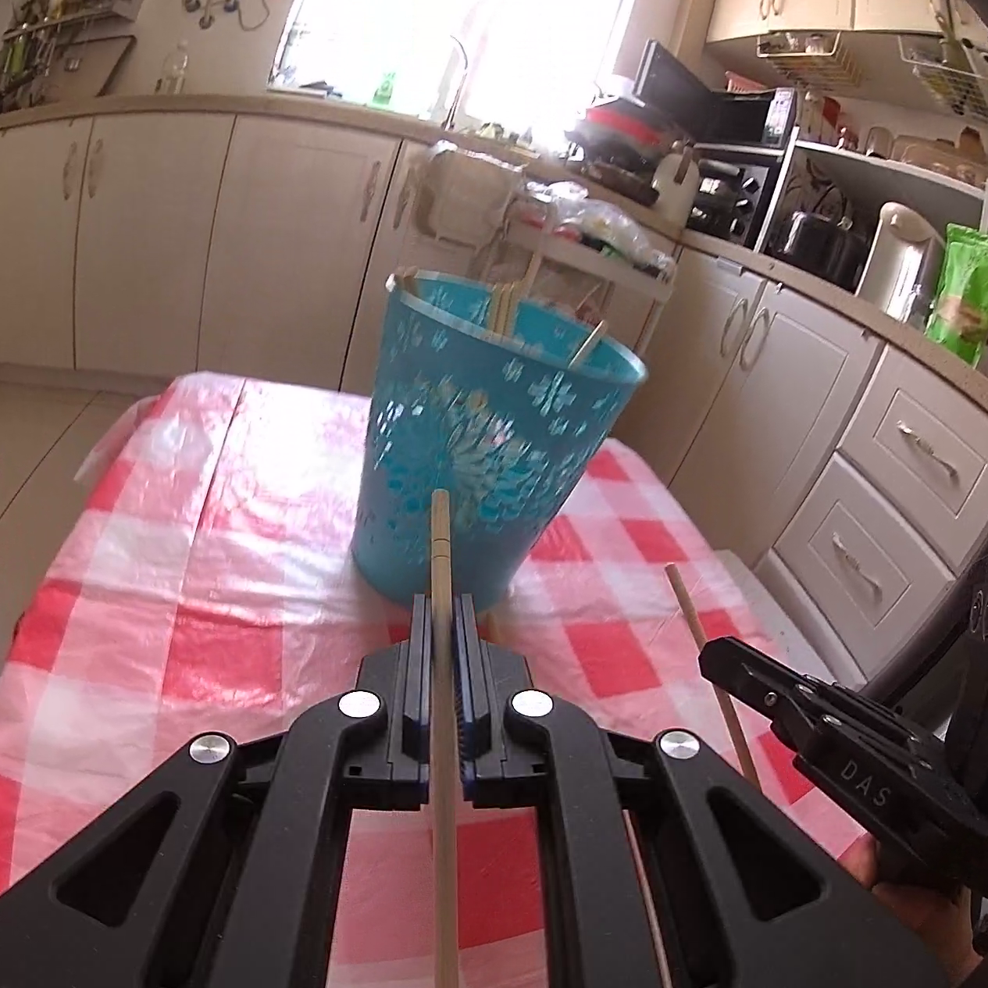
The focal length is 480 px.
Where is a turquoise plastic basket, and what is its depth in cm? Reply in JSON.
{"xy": [483, 447], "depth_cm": 19.6}
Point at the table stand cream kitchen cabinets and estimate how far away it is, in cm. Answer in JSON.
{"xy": [149, 238], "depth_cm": 85.5}
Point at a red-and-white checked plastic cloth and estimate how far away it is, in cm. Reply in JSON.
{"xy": [187, 572], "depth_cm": 23.1}
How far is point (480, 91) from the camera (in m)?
1.212
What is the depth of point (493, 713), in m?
0.076
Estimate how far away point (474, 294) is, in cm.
27.3
